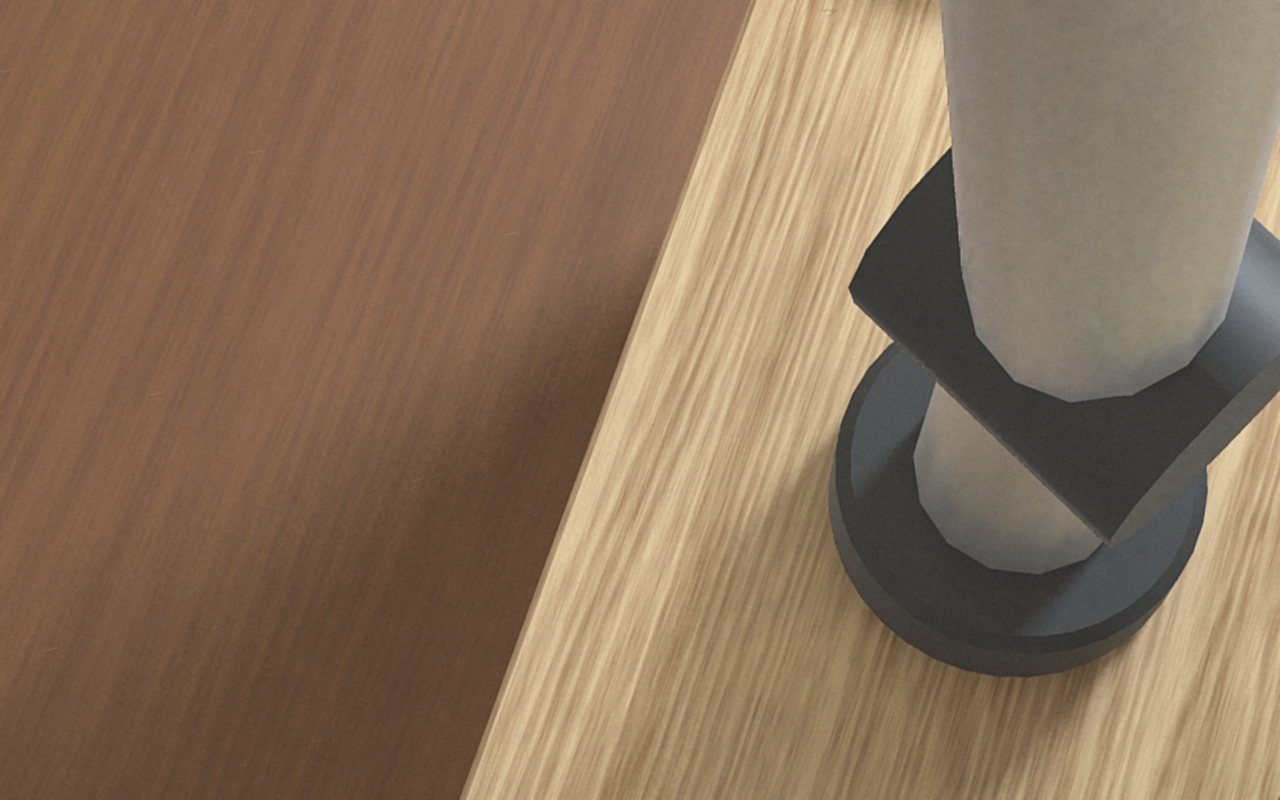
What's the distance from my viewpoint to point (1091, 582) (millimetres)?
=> ~842 mm
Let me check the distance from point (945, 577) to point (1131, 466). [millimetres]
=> ~157 mm
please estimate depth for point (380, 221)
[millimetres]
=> ~1785 mm
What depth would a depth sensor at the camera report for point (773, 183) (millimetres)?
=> ~917 mm
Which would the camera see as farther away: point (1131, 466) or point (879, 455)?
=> Point (879, 455)
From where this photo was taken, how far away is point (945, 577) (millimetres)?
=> ~842 mm
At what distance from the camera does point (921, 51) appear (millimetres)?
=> ~931 mm
